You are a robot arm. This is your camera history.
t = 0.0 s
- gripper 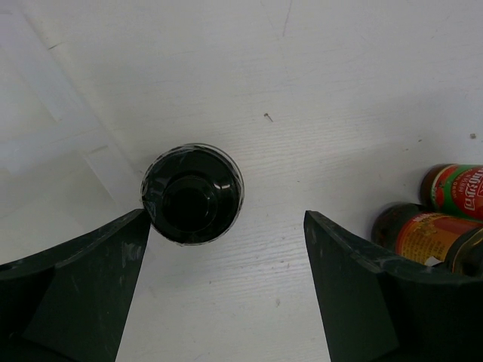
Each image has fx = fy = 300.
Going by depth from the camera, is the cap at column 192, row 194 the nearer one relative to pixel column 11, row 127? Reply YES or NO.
YES.

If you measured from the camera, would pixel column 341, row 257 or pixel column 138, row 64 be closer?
Pixel column 341, row 257.

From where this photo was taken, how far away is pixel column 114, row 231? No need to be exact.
0.11m.

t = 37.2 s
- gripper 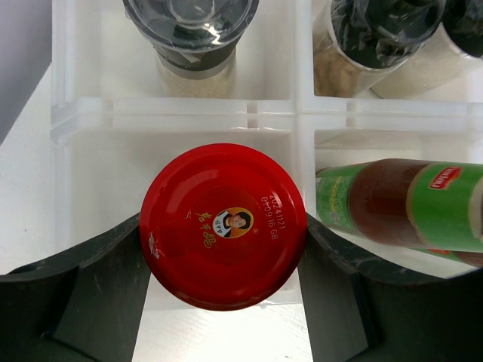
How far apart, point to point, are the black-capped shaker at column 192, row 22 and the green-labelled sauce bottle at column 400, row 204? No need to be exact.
0.13m.

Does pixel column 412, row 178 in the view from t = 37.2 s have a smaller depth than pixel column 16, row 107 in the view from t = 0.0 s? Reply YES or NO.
YES.

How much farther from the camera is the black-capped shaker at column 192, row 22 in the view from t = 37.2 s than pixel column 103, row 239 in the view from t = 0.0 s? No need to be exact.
0.03m.

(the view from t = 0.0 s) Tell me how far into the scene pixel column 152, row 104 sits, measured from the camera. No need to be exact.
0.27m.

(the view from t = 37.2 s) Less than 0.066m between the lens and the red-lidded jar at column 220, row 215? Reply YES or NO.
NO.

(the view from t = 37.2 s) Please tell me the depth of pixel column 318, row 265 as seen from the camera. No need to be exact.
0.10m.

